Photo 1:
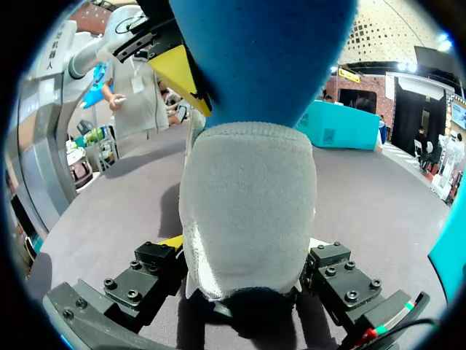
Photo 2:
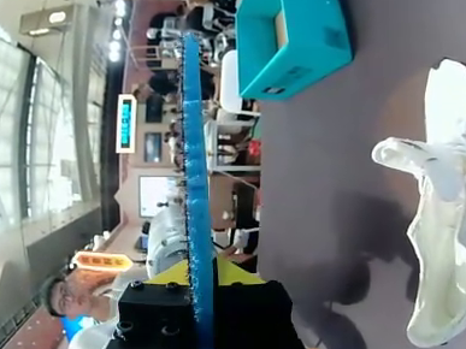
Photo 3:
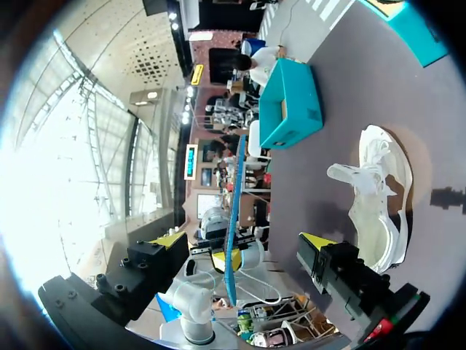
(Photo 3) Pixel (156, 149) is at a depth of 6.211 metres.
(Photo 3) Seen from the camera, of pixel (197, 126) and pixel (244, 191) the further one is pixel (197, 126).
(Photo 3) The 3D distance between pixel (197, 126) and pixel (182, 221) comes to 4.707 metres.
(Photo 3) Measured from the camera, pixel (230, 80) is 4.832 metres away.
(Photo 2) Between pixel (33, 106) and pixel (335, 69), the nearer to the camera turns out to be pixel (335, 69).
